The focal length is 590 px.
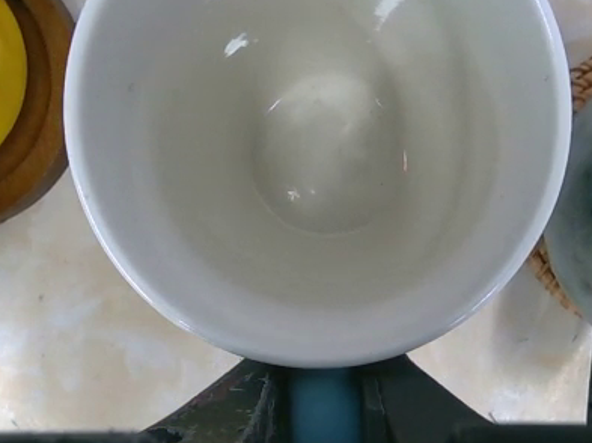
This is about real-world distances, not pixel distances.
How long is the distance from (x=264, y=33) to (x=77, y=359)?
6.40 inches

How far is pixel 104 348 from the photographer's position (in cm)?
23.4

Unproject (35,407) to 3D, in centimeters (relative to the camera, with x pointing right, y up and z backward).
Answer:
(-10.2, -7.3, -23.8)

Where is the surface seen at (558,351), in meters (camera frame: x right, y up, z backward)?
(0.098, -0.049, -0.211)

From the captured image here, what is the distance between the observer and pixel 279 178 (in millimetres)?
146

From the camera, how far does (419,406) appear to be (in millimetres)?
83

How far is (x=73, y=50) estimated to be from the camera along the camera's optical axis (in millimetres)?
97

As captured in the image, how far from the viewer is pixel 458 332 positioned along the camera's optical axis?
0.707ft

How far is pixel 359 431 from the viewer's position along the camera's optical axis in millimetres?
97

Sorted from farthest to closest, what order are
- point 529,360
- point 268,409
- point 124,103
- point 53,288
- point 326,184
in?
1. point 53,288
2. point 529,360
3. point 326,184
4. point 124,103
5. point 268,409

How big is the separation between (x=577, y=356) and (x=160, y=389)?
0.159 metres

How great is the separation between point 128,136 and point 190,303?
3.2 cm

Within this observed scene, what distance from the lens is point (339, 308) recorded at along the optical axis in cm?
10.9

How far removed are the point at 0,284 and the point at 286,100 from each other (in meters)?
0.156

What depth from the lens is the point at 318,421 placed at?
0.320 ft

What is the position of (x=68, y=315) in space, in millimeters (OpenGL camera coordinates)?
(-88, -37, -236)

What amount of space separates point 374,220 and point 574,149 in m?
0.064

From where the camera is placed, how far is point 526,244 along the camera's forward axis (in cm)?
9.2

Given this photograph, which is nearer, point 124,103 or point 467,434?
point 467,434

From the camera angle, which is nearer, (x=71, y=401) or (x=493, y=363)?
(x=493, y=363)

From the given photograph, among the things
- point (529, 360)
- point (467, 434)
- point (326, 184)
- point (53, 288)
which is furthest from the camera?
point (53, 288)

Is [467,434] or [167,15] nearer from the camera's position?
[467,434]
